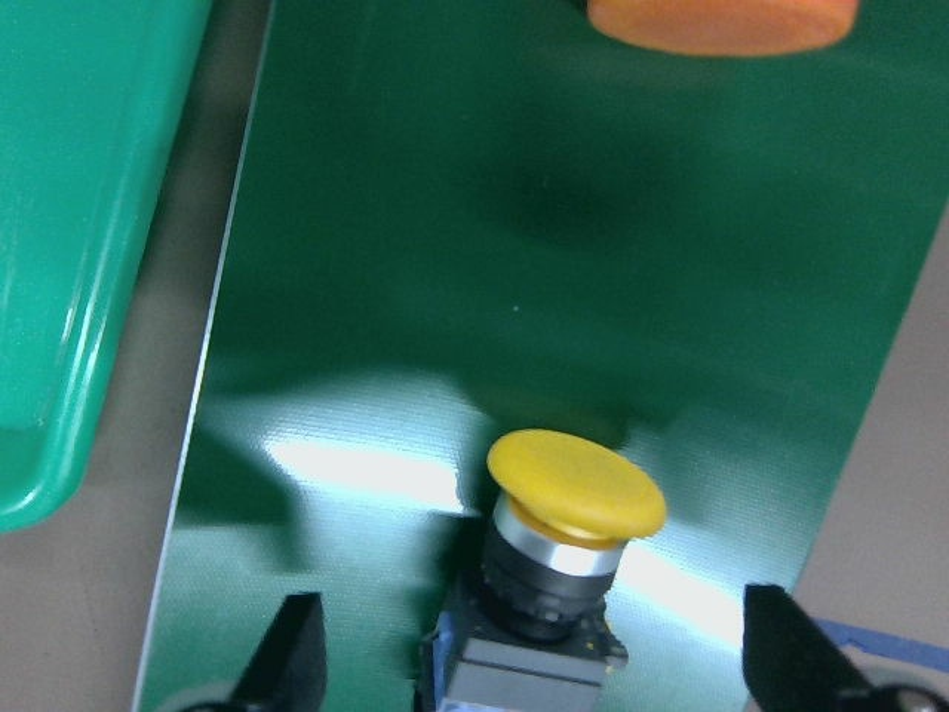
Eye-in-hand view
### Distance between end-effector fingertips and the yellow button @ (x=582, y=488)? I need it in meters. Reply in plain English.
The distance separating the yellow button @ (x=582, y=488) from the fingertips is 0.039 m.

